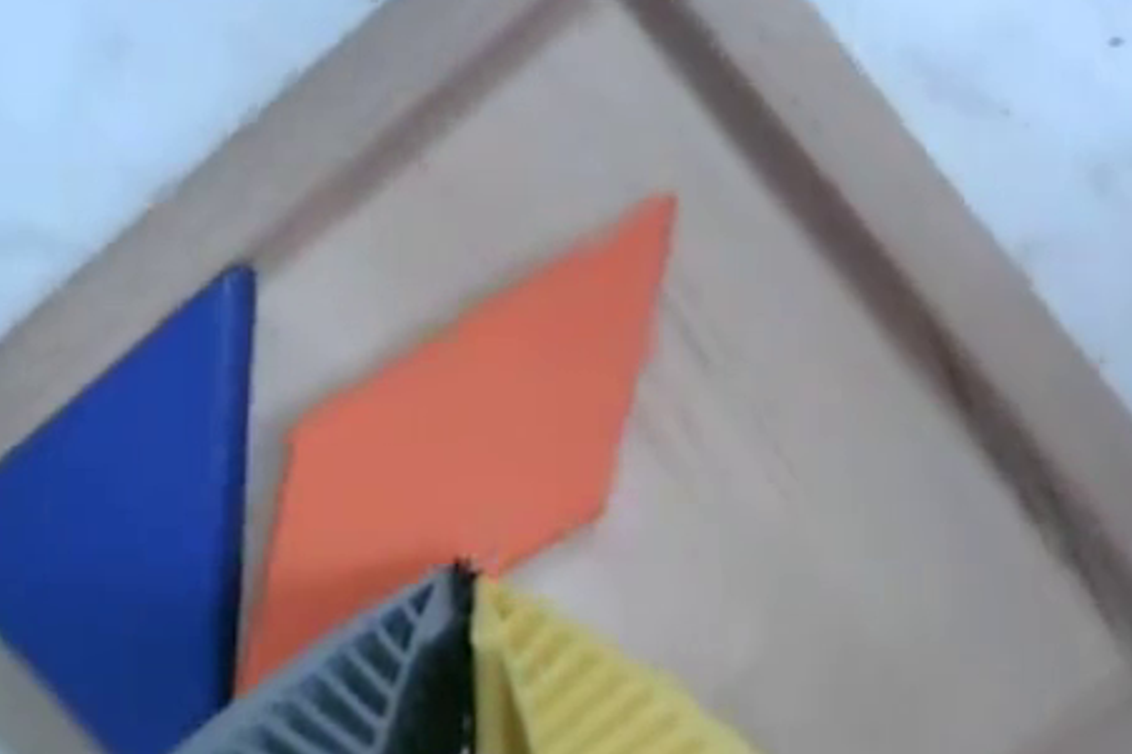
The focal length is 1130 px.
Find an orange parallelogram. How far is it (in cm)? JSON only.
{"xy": [477, 417], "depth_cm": 13.0}
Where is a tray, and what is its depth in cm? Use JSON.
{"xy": [940, 281], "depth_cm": 12.4}
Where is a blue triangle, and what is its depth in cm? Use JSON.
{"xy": [116, 529], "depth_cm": 12.9}
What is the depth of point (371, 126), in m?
0.12
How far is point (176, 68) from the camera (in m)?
0.13
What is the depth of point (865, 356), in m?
0.13
